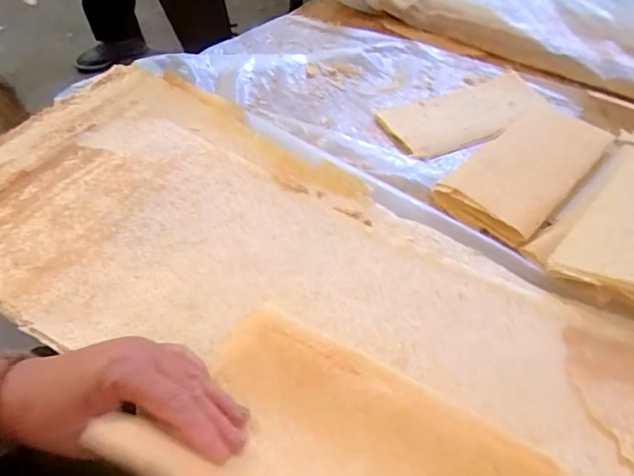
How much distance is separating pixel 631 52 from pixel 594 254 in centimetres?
46.3

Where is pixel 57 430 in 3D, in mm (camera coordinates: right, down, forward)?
(-158, 117, 293)

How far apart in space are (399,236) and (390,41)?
0.46 meters

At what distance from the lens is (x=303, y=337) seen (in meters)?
0.40

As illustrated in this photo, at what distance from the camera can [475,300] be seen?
0.45m

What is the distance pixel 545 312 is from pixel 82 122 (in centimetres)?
54.0

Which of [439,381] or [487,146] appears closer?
[439,381]

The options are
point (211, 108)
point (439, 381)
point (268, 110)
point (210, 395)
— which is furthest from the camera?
point (268, 110)

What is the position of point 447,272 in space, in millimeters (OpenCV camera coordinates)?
(126, 34, 465)

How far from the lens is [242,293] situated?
441 mm

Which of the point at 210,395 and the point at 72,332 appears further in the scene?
the point at 72,332

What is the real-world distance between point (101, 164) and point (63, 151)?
0.05m

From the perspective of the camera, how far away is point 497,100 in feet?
2.39

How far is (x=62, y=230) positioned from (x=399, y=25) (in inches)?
26.30

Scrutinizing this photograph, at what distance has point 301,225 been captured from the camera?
1.647 feet

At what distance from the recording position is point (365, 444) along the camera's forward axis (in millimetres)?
352

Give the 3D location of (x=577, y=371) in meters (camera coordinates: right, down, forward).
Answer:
(0.215, 0.110, 0.395)

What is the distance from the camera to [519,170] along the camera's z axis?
0.60 meters

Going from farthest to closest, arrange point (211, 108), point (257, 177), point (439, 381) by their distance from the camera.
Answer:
point (211, 108), point (257, 177), point (439, 381)

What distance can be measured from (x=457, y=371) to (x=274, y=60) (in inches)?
21.72

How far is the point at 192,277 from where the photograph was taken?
17.74 inches

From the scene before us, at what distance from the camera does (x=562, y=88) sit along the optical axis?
0.77 meters

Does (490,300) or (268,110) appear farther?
(268,110)
